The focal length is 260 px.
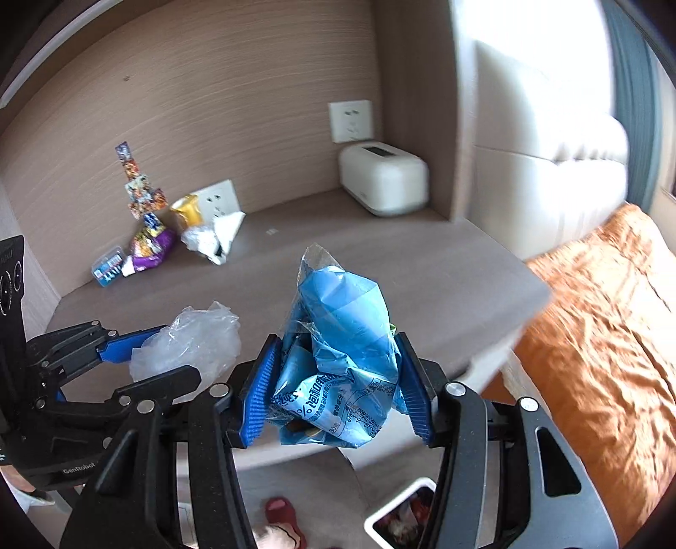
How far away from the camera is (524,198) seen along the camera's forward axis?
0.472 m

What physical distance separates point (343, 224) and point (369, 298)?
0.331 metres

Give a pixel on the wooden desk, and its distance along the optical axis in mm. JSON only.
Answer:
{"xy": [380, 262], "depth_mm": 337}

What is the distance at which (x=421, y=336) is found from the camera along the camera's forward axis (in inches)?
9.65

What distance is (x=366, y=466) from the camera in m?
0.743

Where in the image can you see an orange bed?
(601,317)

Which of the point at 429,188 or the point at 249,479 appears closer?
the point at 429,188

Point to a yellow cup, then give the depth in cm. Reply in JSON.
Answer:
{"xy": [188, 209], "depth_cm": 38.1}

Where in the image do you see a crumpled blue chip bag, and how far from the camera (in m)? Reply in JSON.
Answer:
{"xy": [342, 363], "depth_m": 0.094}

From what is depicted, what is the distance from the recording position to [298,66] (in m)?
0.350

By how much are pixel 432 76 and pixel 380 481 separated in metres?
1.096

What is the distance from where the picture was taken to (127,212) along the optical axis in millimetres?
389

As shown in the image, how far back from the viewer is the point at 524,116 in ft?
1.229

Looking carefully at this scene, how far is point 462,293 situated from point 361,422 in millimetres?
234

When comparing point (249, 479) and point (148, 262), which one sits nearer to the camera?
point (148, 262)

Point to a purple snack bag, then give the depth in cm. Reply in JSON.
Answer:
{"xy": [150, 249], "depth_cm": 40.1}

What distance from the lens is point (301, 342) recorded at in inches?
4.20

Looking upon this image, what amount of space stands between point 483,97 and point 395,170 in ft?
1.026

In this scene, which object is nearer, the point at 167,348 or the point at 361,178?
the point at 167,348

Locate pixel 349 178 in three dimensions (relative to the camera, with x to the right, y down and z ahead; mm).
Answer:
(24, -187, 466)

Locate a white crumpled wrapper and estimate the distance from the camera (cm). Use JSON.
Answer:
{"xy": [216, 237], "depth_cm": 38.2}

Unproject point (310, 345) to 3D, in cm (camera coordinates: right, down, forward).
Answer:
(-1.1, 2.8, 10.5)

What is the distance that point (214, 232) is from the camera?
1.257 ft
